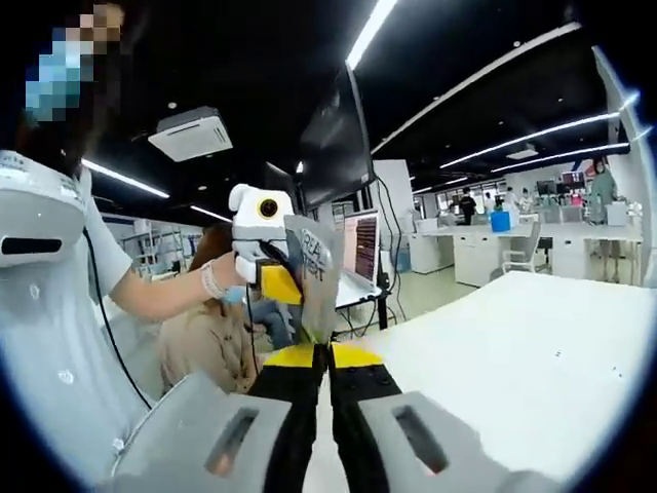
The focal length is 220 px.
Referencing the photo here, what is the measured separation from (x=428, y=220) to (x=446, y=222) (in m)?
0.490

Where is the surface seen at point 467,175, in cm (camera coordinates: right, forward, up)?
(376.9, 466.4, 191.6)

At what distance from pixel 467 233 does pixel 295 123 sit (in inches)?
108.83

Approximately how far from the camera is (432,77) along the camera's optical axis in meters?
1.710

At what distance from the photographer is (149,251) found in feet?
11.944

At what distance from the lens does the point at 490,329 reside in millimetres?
446

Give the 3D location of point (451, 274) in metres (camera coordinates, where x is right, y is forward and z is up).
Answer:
(2.019, 3.074, -0.451)

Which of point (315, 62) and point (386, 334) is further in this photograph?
point (315, 62)

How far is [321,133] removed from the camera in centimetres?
68.9

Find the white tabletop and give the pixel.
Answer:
[513,349]

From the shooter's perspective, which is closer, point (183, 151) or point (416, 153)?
point (183, 151)

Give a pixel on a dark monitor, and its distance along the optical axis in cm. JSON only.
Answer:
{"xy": [334, 139], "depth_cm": 58.6}

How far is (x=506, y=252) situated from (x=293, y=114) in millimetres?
3127

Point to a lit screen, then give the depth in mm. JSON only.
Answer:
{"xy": [361, 247], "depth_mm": 718}

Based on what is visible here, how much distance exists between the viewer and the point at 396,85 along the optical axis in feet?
6.434

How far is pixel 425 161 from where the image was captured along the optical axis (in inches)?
184.80

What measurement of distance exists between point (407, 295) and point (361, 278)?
2247 millimetres

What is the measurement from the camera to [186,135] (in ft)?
6.285

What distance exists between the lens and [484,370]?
31.1 cm

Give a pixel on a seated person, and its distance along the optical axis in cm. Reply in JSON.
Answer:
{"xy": [210, 329], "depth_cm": 52.4}

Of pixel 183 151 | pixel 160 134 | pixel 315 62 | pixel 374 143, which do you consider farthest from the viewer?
pixel 374 143
